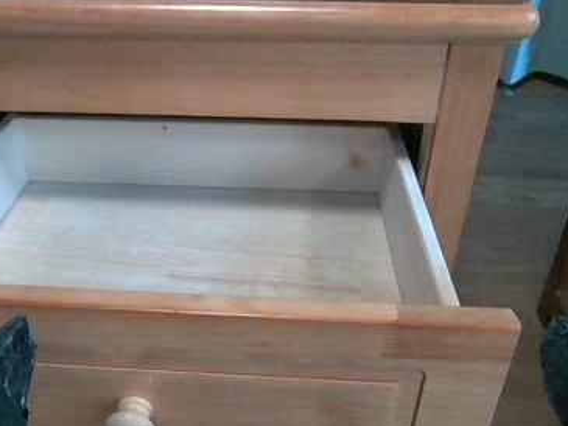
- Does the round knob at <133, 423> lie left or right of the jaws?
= left
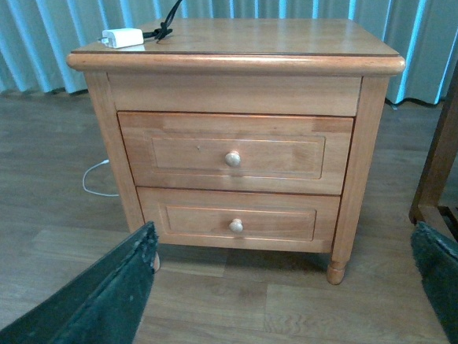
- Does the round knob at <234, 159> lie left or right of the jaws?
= left
